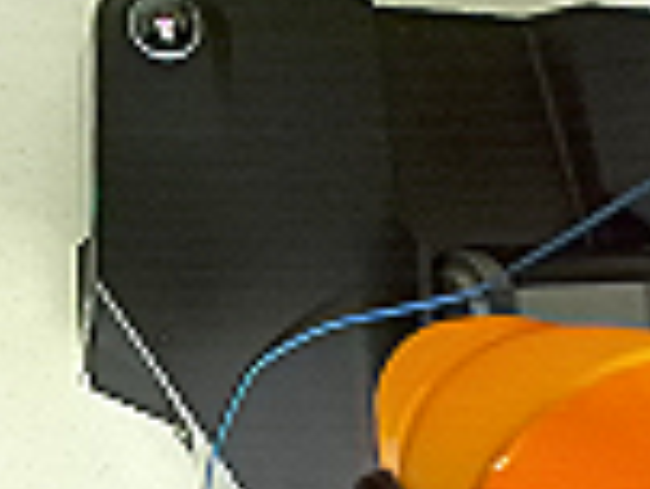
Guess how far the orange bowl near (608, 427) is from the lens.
0.219 m
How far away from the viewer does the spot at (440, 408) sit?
0.184 m
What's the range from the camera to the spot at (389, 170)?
0.453 m
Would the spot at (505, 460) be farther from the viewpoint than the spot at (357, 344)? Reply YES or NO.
NO
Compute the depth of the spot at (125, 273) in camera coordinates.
0.393 m
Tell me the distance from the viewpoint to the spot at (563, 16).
0.548 m
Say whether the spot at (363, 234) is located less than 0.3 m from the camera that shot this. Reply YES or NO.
NO
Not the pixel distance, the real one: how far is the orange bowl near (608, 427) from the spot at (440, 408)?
0.077 m
